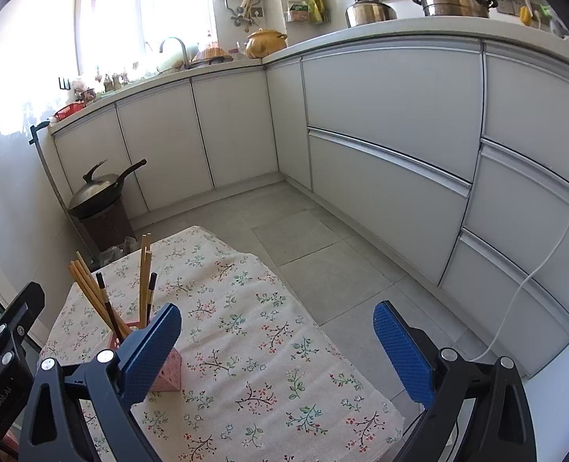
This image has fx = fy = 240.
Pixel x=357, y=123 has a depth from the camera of 684 mm.
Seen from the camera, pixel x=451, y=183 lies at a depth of 458 mm.
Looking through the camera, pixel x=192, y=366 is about 310 mm away.
